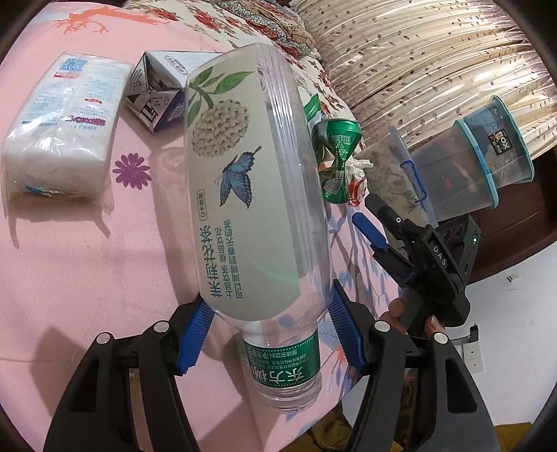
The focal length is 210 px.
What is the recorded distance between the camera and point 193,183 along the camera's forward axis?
3.41 inches

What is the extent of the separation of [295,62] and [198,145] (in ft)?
4.71

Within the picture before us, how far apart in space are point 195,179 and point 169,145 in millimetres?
76

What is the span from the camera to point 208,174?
0.08 metres

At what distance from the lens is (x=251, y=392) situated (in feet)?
0.38

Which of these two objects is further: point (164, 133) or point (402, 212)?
point (402, 212)

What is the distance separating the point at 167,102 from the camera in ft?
0.34

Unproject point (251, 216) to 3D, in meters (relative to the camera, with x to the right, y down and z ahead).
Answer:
(-0.008, -0.007, 0.078)

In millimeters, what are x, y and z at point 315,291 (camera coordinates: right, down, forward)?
(18, 24, 87)

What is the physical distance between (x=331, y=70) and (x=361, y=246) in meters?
1.69

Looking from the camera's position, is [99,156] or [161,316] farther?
[161,316]

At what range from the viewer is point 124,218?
9.8 cm

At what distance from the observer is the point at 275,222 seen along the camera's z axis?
0.250 feet

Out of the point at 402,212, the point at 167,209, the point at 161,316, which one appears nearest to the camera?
the point at 161,316

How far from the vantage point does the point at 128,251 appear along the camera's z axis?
9.4 cm

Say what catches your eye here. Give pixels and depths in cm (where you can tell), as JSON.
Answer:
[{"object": "flattened dark carton", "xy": [156, 94], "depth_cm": 10.1}, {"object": "tissue pack", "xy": [62, 121]}, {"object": "can", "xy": [338, 163], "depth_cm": 21.1}, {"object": "clear plastic bottle", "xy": [257, 180]}]

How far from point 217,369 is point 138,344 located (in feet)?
0.21

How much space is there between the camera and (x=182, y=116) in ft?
0.43
